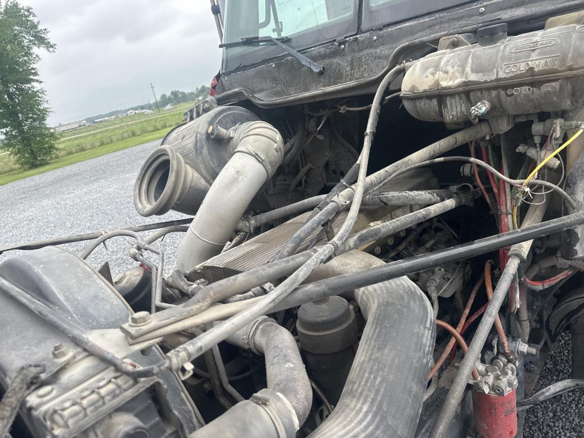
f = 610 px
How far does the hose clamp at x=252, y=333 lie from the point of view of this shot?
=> 1.50 metres
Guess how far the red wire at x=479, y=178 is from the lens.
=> 1.82 metres
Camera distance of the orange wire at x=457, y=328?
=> 1.78 metres
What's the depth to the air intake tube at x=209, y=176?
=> 2.11 metres
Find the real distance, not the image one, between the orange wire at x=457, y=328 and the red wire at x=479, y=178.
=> 0.45 metres
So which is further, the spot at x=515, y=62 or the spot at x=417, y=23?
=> The spot at x=417, y=23
